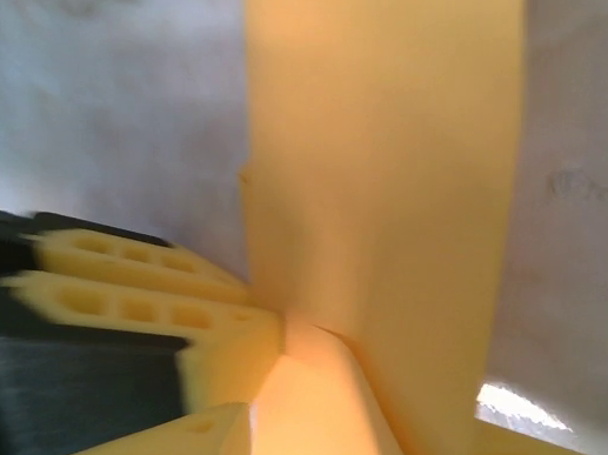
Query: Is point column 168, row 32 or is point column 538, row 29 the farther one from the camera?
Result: point column 168, row 32
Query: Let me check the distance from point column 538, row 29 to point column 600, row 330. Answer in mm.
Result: 61
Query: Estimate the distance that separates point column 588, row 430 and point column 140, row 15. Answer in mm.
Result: 168
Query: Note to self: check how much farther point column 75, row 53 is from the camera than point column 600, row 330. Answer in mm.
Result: 84
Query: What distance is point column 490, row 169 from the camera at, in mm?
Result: 99
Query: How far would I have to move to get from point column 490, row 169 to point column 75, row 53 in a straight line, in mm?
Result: 153
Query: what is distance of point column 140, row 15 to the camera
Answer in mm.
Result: 152
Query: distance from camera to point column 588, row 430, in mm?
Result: 93
